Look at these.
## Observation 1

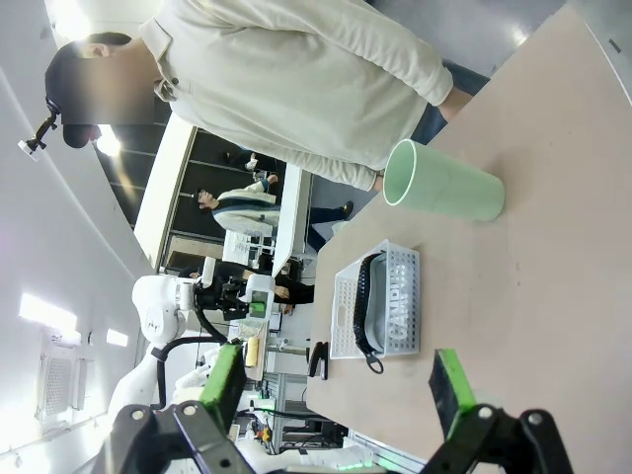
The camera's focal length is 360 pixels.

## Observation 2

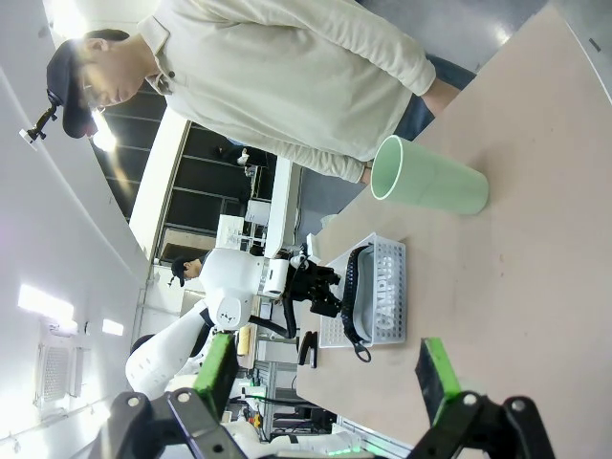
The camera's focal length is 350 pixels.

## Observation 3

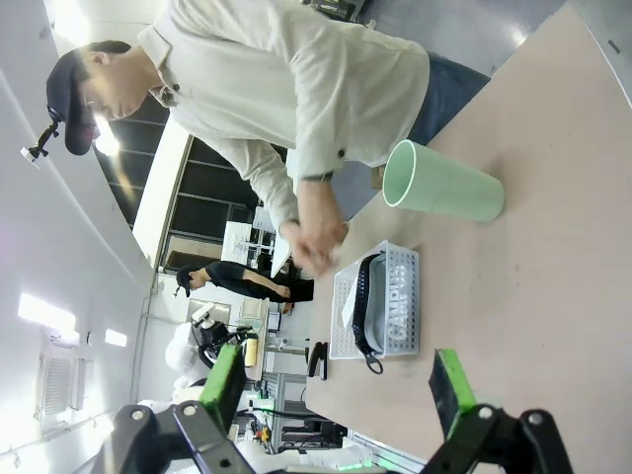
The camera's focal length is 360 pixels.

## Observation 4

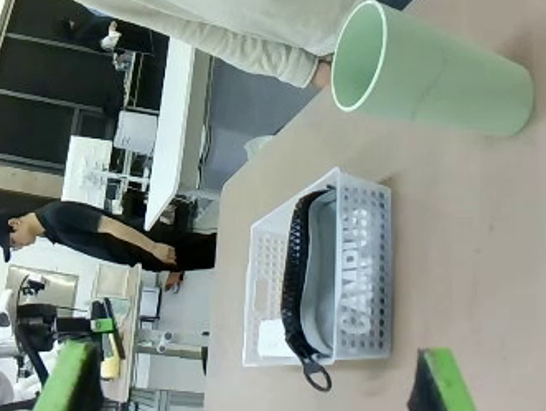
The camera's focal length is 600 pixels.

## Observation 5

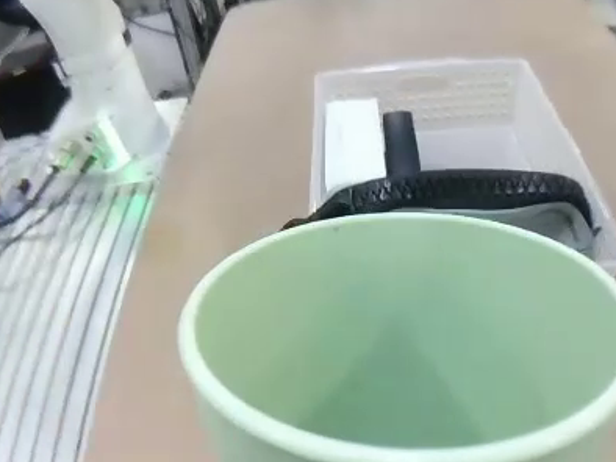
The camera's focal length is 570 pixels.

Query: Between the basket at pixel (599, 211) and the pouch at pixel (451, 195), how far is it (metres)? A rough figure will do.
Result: 0.1 m
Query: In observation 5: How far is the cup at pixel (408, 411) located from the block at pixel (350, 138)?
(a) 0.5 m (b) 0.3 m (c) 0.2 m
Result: b
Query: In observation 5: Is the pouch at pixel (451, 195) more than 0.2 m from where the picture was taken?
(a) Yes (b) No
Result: a
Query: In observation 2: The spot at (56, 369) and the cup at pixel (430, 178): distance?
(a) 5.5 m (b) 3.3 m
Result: b
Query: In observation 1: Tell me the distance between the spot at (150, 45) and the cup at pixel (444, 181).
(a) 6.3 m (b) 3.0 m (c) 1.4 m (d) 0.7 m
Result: d
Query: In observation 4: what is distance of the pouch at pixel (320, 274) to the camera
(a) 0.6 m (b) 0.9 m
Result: a
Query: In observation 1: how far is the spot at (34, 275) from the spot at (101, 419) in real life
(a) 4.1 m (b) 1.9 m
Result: b
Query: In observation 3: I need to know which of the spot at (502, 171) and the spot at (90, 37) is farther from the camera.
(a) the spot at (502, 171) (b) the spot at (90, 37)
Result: b
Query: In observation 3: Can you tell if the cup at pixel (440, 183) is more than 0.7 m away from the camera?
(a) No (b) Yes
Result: a
